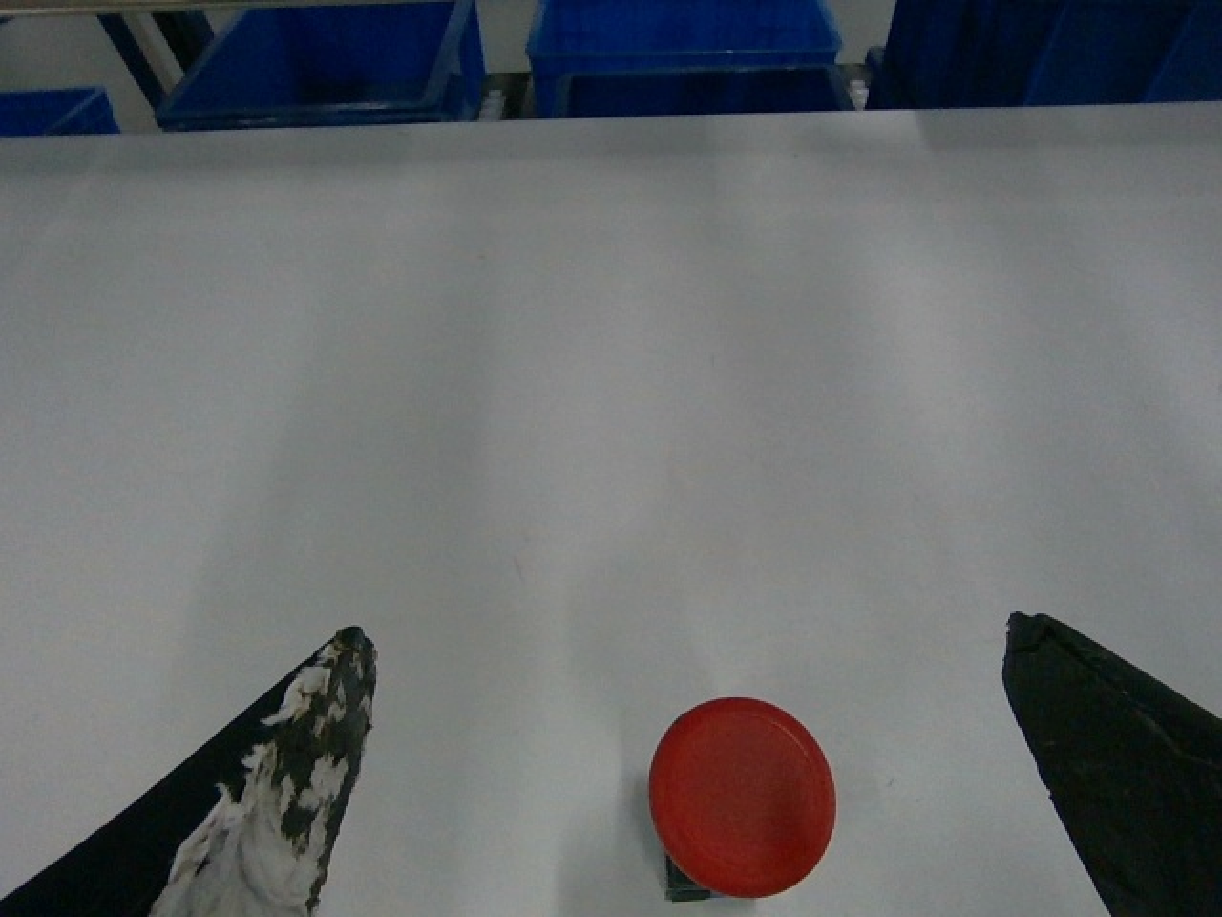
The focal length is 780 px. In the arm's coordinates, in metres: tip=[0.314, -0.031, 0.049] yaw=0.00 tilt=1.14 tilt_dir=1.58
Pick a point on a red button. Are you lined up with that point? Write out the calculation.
Red button: at (741, 795)
Spot straight below the gripper: (683, 780)
Offset right in the picture ≈ 0.012 m
Offset up in the picture ≈ -0.003 m
Picture right, in the arm's axes = (cos(yaw), sin(yaw)) = (cos(0.00), sin(0.00)) = (1.000, 0.000)
Picture up, in the arm's axes = (-sin(yaw), cos(yaw)) = (0.000, 1.000)
Move = offset right × picture right + offset up × picture up = 0.012 × (1.000, 0.000) + (-0.003) × (0.000, 1.000) = (0.012, -0.003) m
New position = tip + move = (0.314, -0.031) + (0.012, -0.003) = (0.326, -0.034) m
Length of the move = √(0.012² + (-0.003)²) = 0.012 m
Lined up (within 0.02 m)? 0.012 < 0.02, so yes
